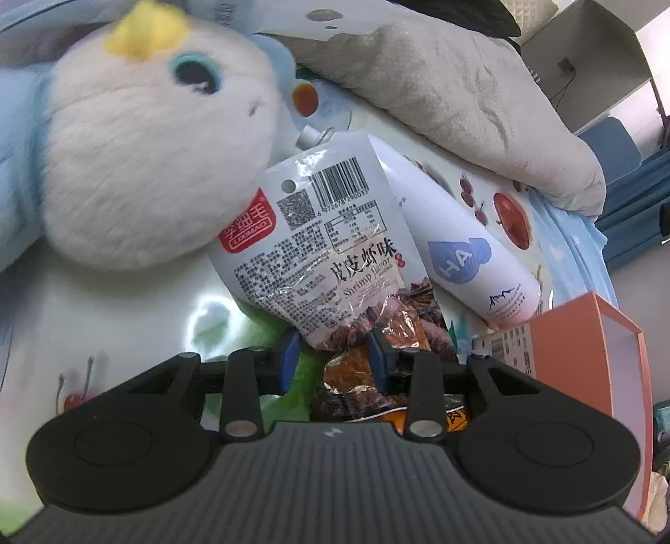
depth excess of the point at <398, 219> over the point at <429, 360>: 92 millimeters
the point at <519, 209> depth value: 394 millimeters
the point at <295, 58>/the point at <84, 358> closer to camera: The point at <84, 358>
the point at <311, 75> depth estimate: 274 millimeters
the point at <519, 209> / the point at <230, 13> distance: 431 millimeters
